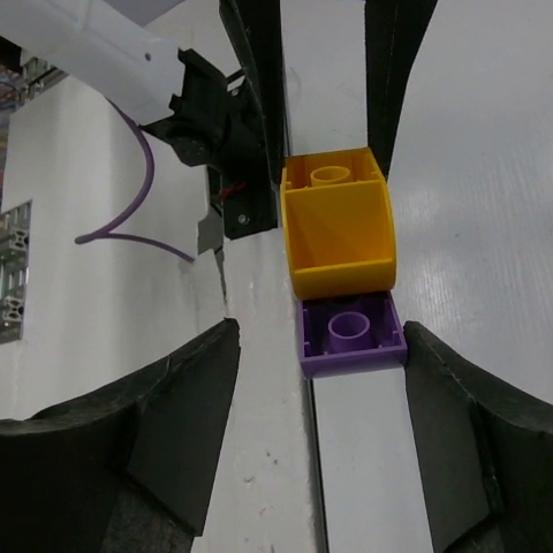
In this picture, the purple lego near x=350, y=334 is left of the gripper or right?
Should be right.
